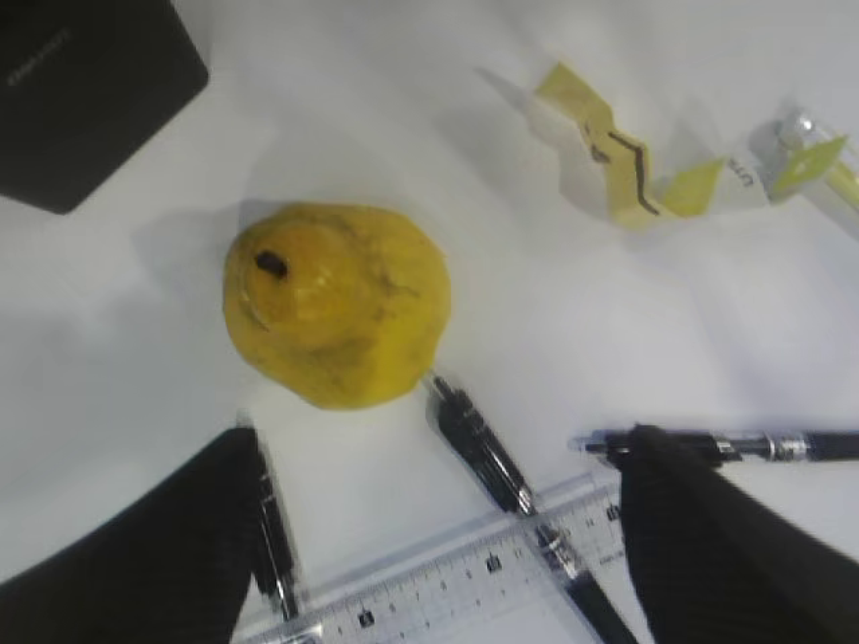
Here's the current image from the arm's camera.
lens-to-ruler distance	25.2 cm
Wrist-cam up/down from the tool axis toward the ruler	Down
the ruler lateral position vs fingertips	1.9 cm right
